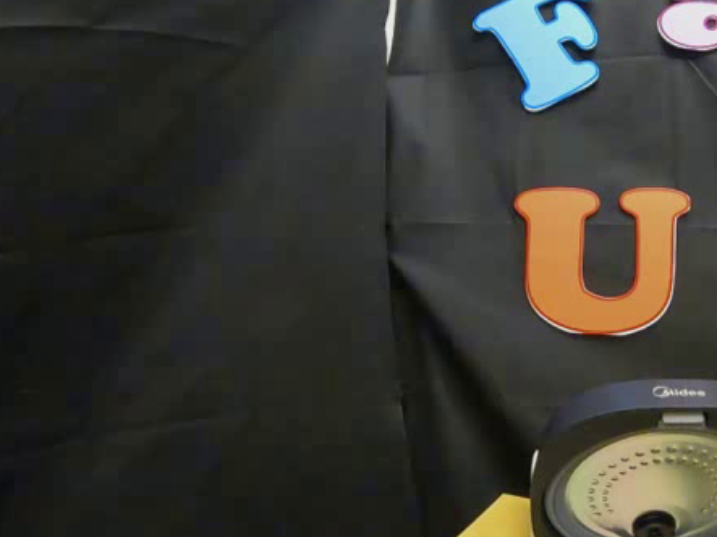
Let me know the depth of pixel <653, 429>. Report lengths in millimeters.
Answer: 292 mm
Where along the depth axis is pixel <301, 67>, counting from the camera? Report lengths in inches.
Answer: 36.3 in
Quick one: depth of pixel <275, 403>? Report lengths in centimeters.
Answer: 85.7 cm
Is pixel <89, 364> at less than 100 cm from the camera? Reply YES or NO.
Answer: YES
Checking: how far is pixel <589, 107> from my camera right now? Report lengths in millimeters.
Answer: 851 mm
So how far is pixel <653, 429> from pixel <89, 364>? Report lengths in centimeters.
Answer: 70.7 cm
